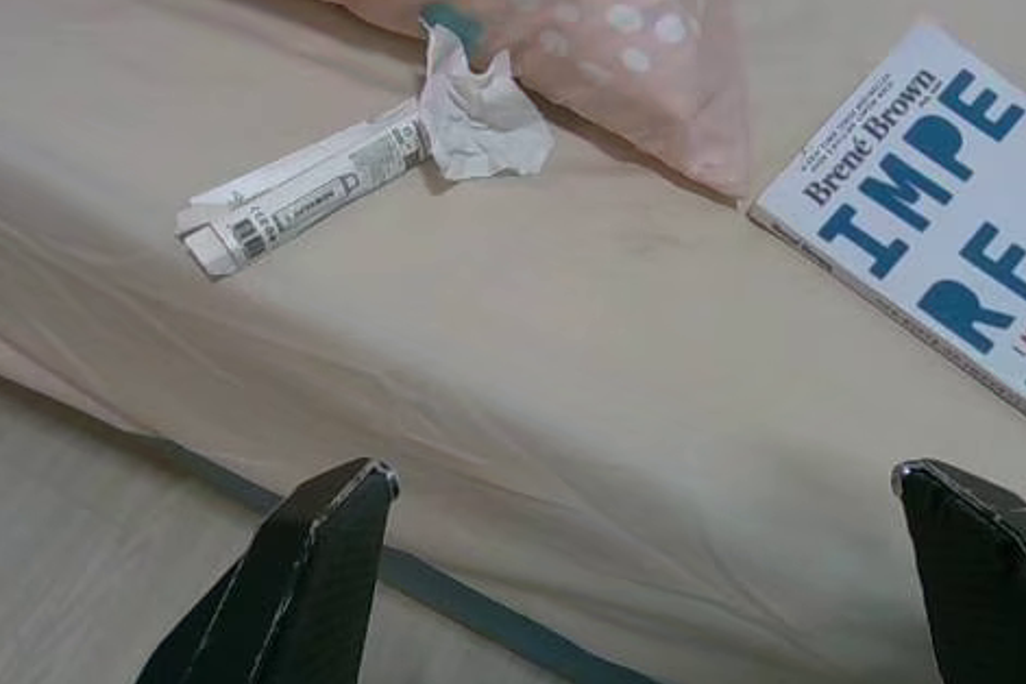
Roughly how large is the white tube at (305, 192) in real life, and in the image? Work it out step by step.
Actual size: about 12.7 cm
Opposite edges: (187, 248), (426, 137)
Apparent size = sqrt((426 - 187)^2 + (248 - 137)^2) = 264 px
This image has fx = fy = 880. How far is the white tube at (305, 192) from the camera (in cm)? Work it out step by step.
Distance = focal length * actual size / apparent size = 880 * 12.7 / 264 = 42.3 cm
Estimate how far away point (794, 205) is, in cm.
46.4
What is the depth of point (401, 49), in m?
0.487
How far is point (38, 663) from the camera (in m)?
0.707
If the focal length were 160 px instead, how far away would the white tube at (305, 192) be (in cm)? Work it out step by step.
Distance = focal length * actual size / apparent size = 160 * 12.7 / 264 = 7.7 cm
